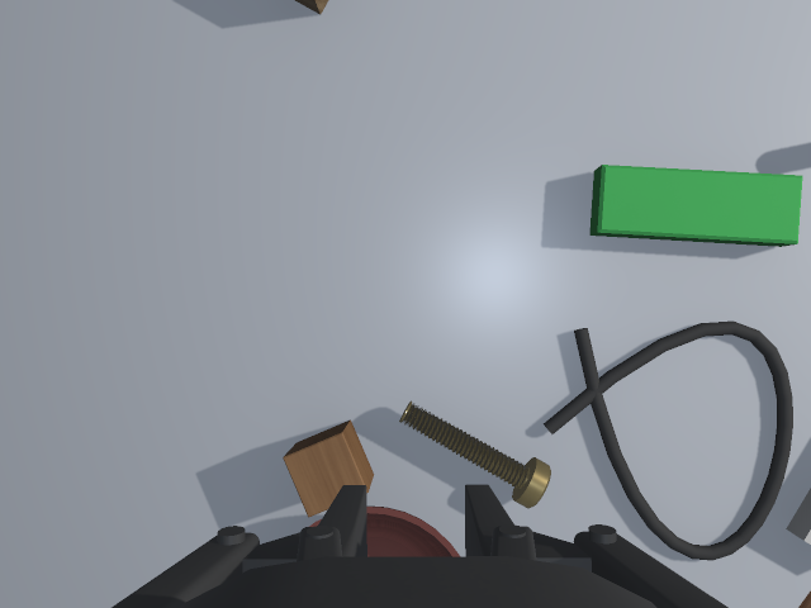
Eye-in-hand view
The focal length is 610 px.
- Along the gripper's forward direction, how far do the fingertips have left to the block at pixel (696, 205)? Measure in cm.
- 14.5 cm
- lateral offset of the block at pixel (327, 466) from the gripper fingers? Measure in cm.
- Left by 4.0 cm
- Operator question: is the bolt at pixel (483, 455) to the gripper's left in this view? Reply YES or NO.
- NO
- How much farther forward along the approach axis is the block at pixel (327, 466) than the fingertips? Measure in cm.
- 13.6 cm
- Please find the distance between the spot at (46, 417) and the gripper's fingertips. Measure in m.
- 0.254 m
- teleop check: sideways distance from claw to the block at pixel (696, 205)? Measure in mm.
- Right by 130 mm
